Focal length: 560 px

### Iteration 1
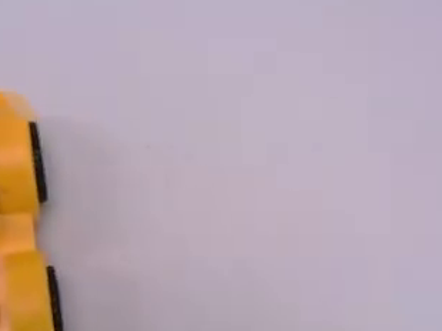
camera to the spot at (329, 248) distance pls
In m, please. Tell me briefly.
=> It's about 0.215 metres away.

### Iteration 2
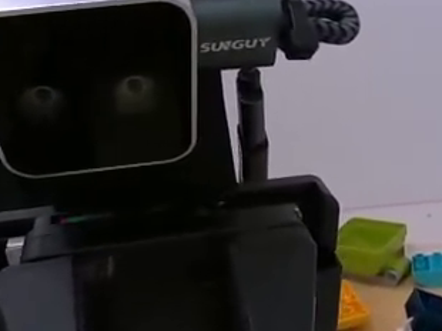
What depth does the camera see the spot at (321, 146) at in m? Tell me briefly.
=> The depth is 0.738 metres.

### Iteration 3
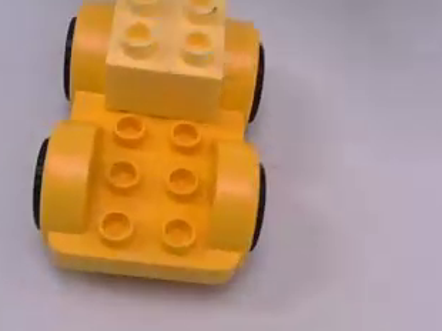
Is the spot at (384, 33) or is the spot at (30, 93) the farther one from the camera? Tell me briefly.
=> That would be the spot at (384, 33).
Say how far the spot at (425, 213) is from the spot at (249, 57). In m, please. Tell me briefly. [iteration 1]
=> Best guess: 0.095 metres.
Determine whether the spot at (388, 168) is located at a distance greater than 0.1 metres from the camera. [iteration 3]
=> Yes.
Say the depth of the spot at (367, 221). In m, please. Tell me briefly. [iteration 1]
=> Maybe 0.224 metres.
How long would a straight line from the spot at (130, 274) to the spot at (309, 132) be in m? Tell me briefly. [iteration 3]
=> About 0.087 metres apart.
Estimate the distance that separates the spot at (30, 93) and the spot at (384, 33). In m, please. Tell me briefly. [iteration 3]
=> About 0.140 metres apart.
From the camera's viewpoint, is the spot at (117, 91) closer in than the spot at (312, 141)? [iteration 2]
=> Yes.
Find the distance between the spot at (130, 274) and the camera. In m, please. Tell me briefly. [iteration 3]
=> Depth: 0.146 metres.
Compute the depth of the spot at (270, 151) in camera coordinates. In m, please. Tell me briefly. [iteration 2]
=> The camera is 0.758 metres from the spot at (270, 151).
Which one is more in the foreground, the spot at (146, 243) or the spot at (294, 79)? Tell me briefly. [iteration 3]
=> The spot at (146, 243).
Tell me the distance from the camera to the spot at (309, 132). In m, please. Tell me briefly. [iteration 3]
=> About 0.200 metres from the camera.
